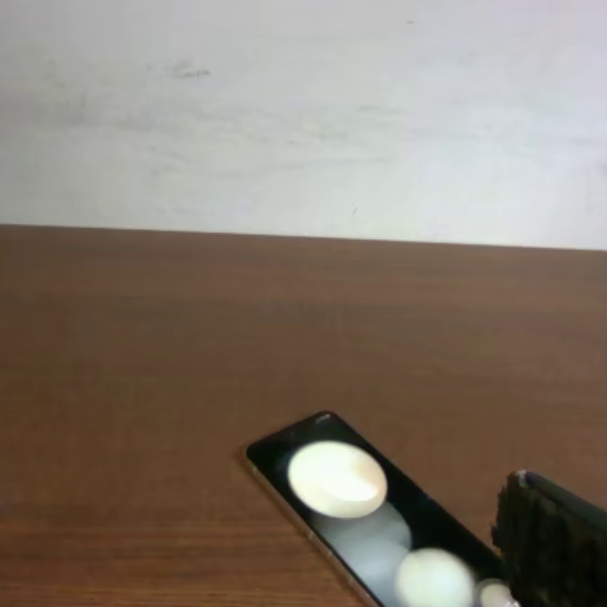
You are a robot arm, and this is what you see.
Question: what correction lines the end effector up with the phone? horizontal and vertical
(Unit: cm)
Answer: 5.9 to the right; 16.6 down

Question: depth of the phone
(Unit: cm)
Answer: 28.7

